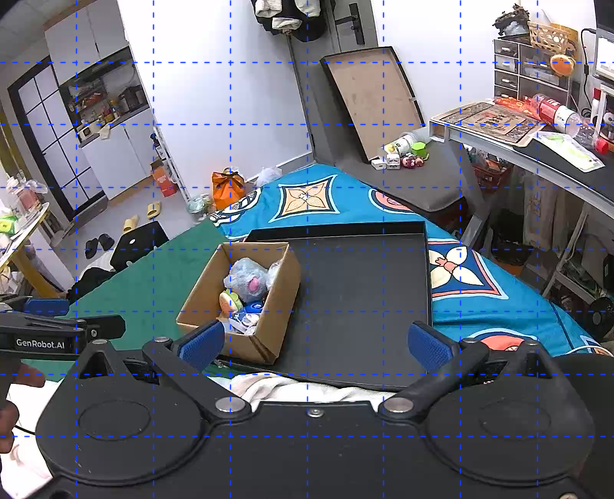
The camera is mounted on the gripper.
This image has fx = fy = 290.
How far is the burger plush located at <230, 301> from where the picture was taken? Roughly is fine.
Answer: 20 inches
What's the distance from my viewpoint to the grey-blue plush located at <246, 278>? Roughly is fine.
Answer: 20 inches
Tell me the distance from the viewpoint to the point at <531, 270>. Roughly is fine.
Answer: 34 inches
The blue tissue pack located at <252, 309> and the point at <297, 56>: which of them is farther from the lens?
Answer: the point at <297, 56>
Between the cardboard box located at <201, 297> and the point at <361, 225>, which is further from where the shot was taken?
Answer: the point at <361, 225>
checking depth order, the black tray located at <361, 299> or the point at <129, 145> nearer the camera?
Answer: the black tray located at <361, 299>
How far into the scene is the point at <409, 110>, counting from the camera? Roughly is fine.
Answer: 40 inches
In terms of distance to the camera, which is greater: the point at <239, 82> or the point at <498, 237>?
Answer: the point at <239, 82>
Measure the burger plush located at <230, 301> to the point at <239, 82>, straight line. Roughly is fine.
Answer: 60 inches
